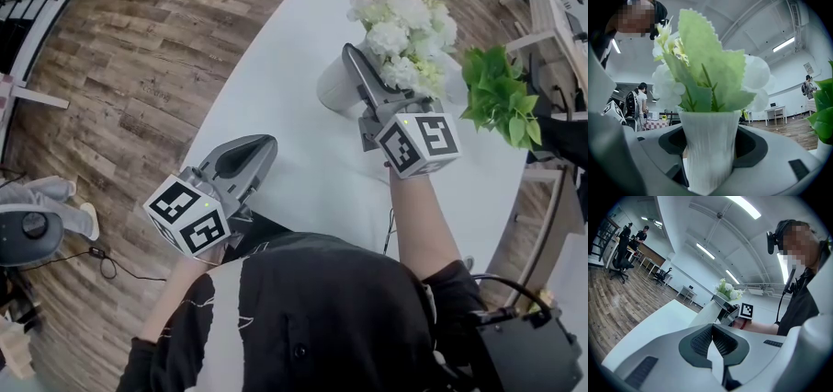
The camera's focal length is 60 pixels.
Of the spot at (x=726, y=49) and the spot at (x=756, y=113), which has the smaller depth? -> The spot at (x=726, y=49).
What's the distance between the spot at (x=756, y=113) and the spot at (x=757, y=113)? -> Around 0.10 m.
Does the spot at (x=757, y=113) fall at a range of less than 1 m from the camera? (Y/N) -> N.
